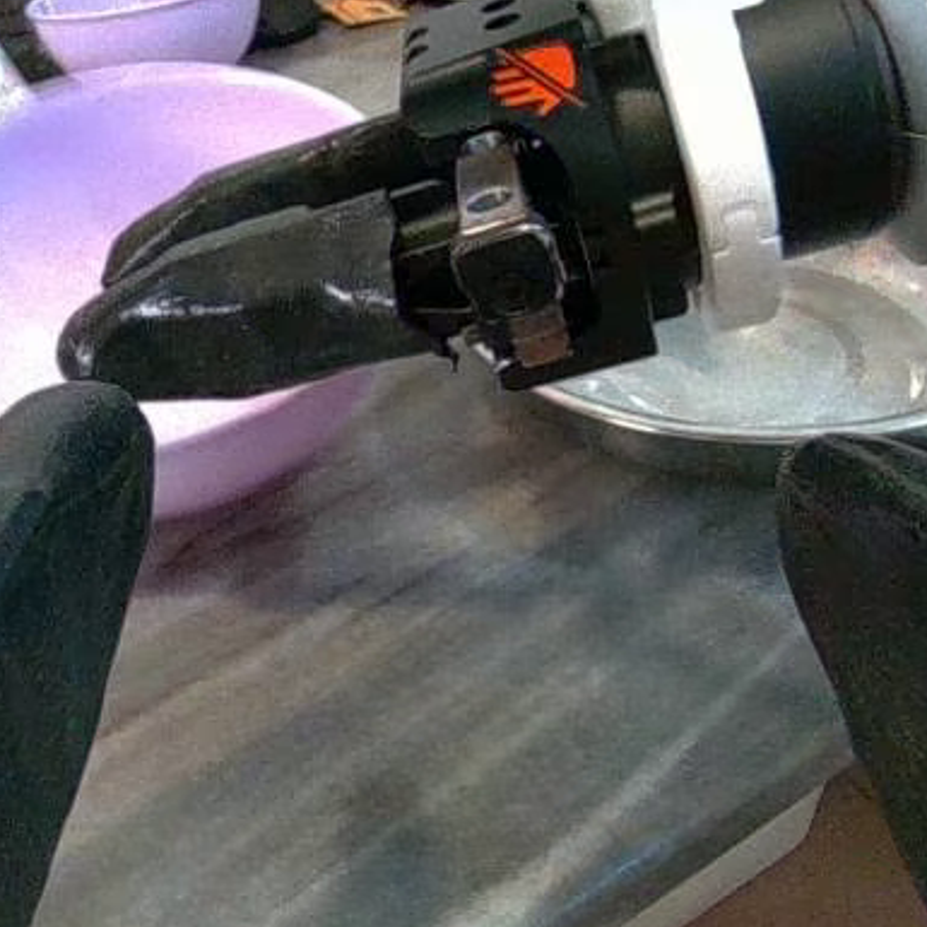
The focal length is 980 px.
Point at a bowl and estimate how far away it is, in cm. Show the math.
Location: (174, 10)
Edges: (30, 21), (258, 7)
Size in the image = sqrt((258 - 30)^2 + (21 - 7)^2) = 228 px
Actual size ≈ 12.9 cm
Depth = focal length * actual size / size in the image = 980 * 12.9 / 228 = 55.4 cm
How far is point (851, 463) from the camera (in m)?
0.09
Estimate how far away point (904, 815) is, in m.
0.08
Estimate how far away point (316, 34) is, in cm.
67.1
